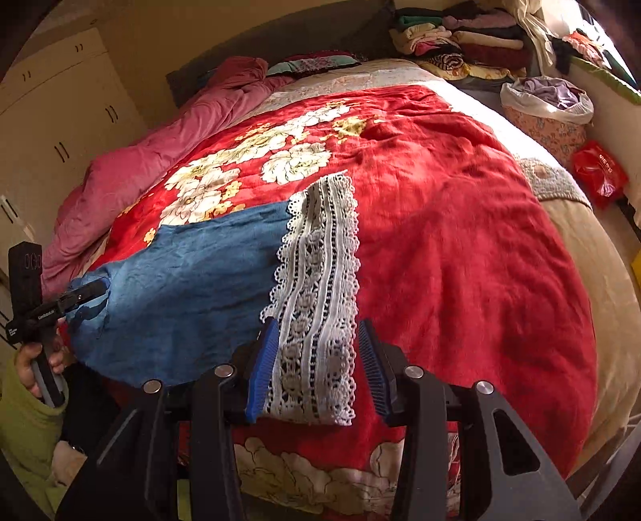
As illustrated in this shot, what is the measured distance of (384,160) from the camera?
25.7 cm

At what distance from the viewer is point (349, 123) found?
0.378 metres

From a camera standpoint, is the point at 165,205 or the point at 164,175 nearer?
the point at 165,205

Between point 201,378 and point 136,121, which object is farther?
point 136,121

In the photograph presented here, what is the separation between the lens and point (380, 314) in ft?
0.523

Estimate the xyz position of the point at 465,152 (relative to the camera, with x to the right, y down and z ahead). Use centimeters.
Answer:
(17.8, -13.4, 23.6)

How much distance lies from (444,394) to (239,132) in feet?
2.358

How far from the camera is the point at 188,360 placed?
0.595 feet

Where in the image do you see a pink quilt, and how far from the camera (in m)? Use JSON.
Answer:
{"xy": [132, 160], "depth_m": 0.522}

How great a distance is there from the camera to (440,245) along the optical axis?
0.560ft

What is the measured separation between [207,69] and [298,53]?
0.870m

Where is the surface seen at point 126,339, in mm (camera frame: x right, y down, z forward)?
(-230, 90, 217)

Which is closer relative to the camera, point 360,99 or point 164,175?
point 360,99

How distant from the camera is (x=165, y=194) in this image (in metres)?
0.424

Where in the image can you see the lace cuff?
(320, 281)

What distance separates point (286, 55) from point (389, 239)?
6.520ft

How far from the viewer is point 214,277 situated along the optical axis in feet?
0.727

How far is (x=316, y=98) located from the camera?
0.607 meters
